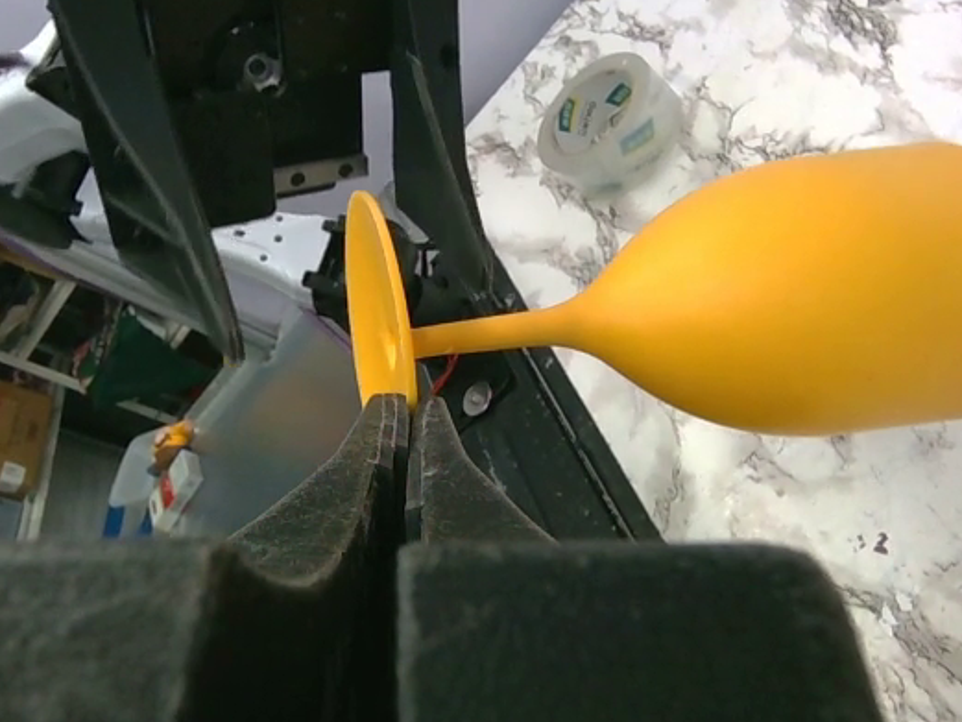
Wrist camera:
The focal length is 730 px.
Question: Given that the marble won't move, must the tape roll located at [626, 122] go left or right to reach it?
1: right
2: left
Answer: 1

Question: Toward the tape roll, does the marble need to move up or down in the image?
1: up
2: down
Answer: 2

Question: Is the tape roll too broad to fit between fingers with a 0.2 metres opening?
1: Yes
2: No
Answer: 2

